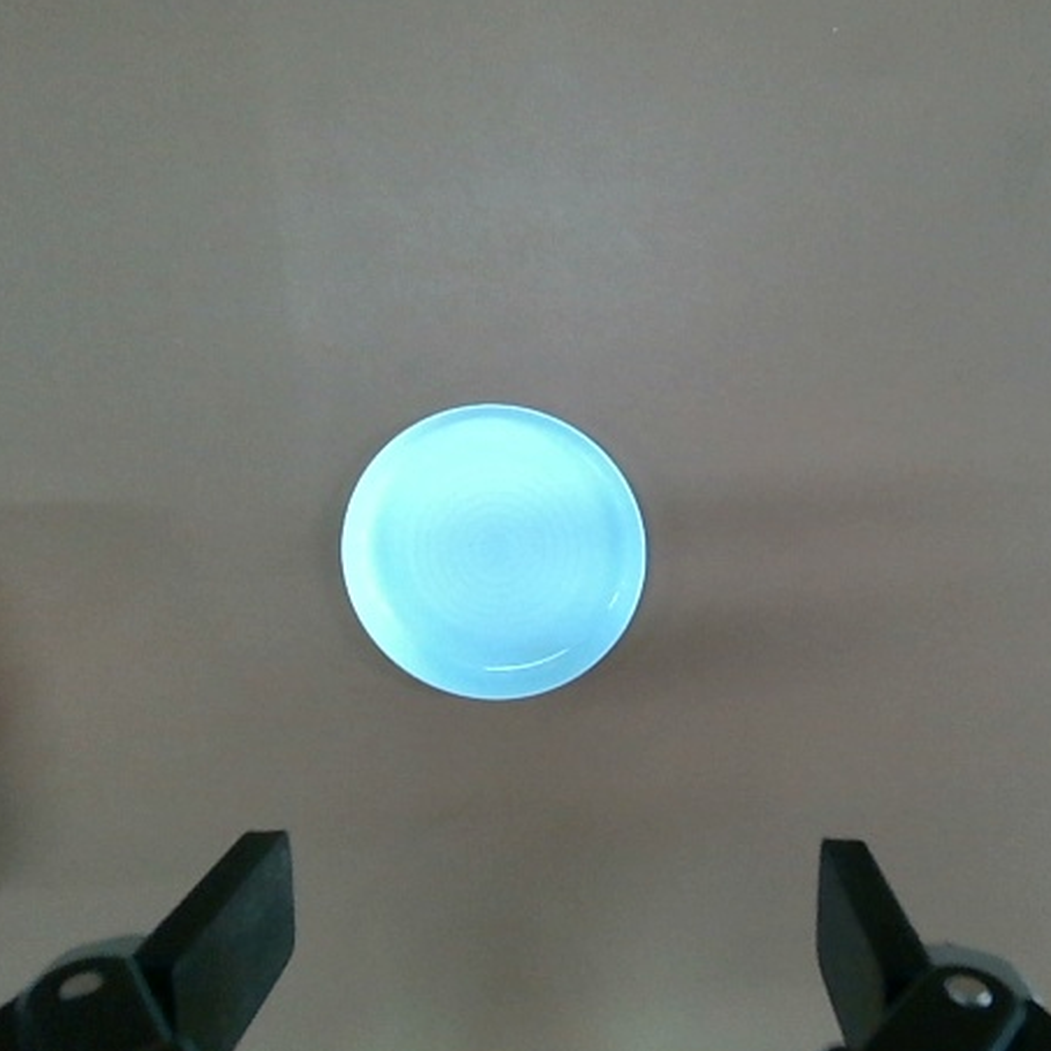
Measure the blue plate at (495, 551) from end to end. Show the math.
True span ≈ 18.5 cm
Opposite edges: (387, 445), (600, 658)
Apparent span = sqrt((600 - 387)^2 + (658 - 445)^2) = 301 px
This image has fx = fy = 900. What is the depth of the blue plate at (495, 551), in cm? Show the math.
Distance from the camera = focal length * true span / apparent span = 900 * 18.5 / 301 = 55.3 cm
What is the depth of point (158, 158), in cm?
51.1
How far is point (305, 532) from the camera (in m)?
0.558
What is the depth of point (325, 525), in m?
0.558
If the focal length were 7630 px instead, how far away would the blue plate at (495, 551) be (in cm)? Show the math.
Distance from the camera = focal length * true span / apparent span = 7630 * 18.5 / 301 = 469.0 cm
